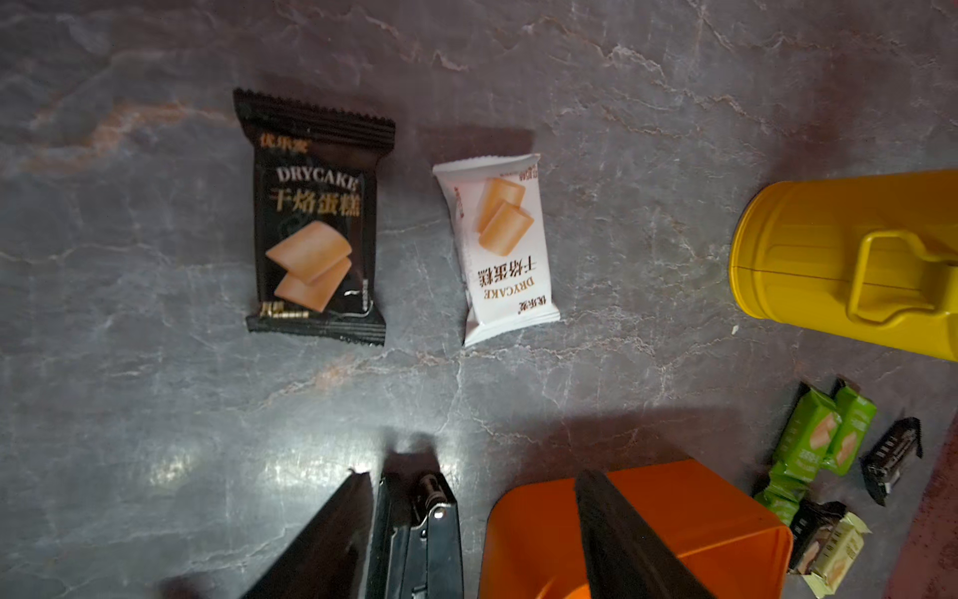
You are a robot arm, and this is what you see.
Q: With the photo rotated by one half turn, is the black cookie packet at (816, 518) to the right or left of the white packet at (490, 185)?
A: Left.
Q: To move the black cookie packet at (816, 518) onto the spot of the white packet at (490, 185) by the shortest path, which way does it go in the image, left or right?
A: Left.
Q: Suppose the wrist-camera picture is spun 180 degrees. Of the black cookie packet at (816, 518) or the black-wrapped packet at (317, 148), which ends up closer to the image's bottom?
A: The black-wrapped packet.
